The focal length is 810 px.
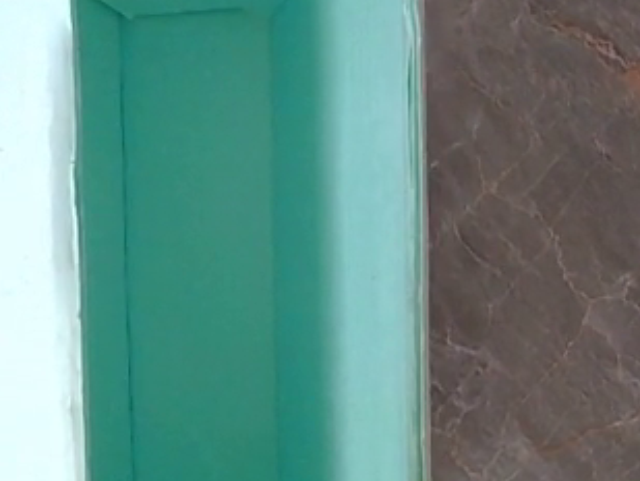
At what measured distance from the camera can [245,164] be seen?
0.204 m

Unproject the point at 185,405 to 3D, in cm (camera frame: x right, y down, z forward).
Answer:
(-3.3, 4.2, 20.9)

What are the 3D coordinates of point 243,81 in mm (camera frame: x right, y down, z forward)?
(-18, -38, 202)

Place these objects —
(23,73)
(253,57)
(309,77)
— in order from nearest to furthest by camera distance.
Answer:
(23,73) → (309,77) → (253,57)

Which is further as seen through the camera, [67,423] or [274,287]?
[274,287]

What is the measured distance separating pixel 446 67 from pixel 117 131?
0.084m

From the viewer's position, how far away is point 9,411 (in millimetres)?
112

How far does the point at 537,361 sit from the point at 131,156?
117 mm

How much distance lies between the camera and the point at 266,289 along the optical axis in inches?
8.09

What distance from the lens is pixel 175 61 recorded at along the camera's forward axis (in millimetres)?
204

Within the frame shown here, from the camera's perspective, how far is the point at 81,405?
0.111 meters

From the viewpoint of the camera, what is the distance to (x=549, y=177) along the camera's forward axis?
0.680 feet

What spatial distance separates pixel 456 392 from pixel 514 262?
0.124 feet

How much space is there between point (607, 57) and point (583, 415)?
9.5cm

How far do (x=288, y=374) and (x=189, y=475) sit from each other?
4.1cm

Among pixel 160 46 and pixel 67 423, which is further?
pixel 160 46

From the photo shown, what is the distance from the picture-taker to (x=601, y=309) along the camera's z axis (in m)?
0.208

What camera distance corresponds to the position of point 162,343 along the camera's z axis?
210mm

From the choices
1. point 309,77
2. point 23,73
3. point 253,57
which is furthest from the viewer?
point 253,57

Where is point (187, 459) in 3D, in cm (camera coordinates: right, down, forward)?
(-3.3, 5.5, 20.9)

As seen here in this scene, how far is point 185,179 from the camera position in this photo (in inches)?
8.15

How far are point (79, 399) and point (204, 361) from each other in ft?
0.322

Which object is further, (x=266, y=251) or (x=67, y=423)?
(x=266, y=251)
